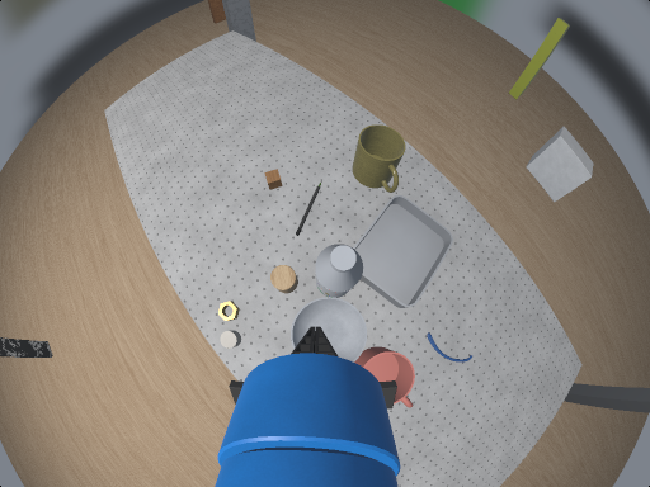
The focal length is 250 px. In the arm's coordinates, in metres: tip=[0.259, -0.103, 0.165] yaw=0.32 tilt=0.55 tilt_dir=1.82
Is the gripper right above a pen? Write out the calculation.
Pen: pixel (307, 209)
Going straight down, the gripper lands at: (316, 326)
Error right in the picture ≈ -0.015 m
Error up in the picture ≈ 0.217 m
Picture right, in the arm's axes = (cos(yaw), sin(yaw)) = (cos(0.32), sin(0.32)) = (0.949, 0.315)
Picture up, in the arm's axes = (-sin(yaw), cos(yaw)) = (-0.315, 0.949)
Move = error right × picture right + error up × picture up = -0.015 × (0.949, 0.315) + 0.217 × (-0.315, 0.949) = (-0.083, 0.201) m
Target = tip + move = (0.259, -0.103) + (-0.083, 0.201) = (0.176, 0.098) m
Distance to move = √((-0.083)² + 0.201²) = 0.217 m
Lined up (within 0.02 m)? 0.217 ≥ 0.02, so no
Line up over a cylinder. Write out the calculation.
Cylinder: pixel (285, 279)
Going straight down, the gripper lands at: (316, 326)
Error right in the picture ≈ -0.049 m
Error up in the picture ≈ 0.075 m
Picture right, in the arm's axes = (cos(yaw), sin(yaw)) = (cos(0.32), sin(0.32)) = (0.949, 0.315)
Picture up, in the arm's axes = (-sin(yaw), cos(yaw)) = (-0.315, 0.949)
Move = error right × picture right + error up × picture up = -0.049 × (0.949, 0.315) + 0.075 × (-0.315, 0.949) = (-0.070, 0.056) m
Target = tip + move = (0.259, -0.103) + (-0.070, 0.056) = (0.189, -0.047) m
Distance to move = √((-0.070)² + 0.056²) = 0.090 m
Already lined up (within 0.02 m)? 0.090 ≥ 0.02, so no
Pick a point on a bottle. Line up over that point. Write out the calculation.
Bottle: pixel (342, 264)
Going straight down, the gripper lands at: (316, 326)
Error right in the picture ≈ 0.030 m
Error up in the picture ≈ 0.074 m
Picture right, in the arm's axes = (cos(yaw), sin(yaw)) = (cos(0.32), sin(0.32)) = (0.949, 0.315)
Picture up, in the arm's axes = (-sin(yaw), cos(yaw)) = (-0.315, 0.949)
Move = error right × picture right + error up × picture up = 0.030 × (0.949, 0.315) + 0.074 × (-0.315, 0.949) = (0.005, 0.080) m
Target = tip + move = (0.259, -0.103) + (0.005, 0.080) = (0.264, -0.023) m
Distance to move = √(0.005² + 0.080²) = 0.080 m
Already lined up (within 0.02 m)? 0.080 ≥ 0.02, so no
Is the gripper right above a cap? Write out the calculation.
Cap: pixel (230, 339)
Going straight down, the gripper lands at: (316, 326)
Error right in the picture ≈ -0.145 m
Error up in the picture ≈ -0.025 m
Picture right, in the arm's axes = (cos(yaw), sin(yaw)) = (cos(0.32), sin(0.32)) = (0.949, 0.315)
Picture up, in the arm's axes = (-sin(yaw), cos(yaw)) = (-0.315, 0.949)
Move = error right × picture right + error up × picture up = -0.145 × (0.949, 0.315) + (-0.025) × (-0.315, 0.949) = (-0.130, -0.069) m
Target = tip + move = (0.259, -0.103) + (-0.130, -0.069) = (0.129, -0.172) m
Distance to move = √((-0.130)² + (-0.069)²) = 0.147 m
Lined up (within 0.02 m)? 0.147 ≥ 0.02, so no
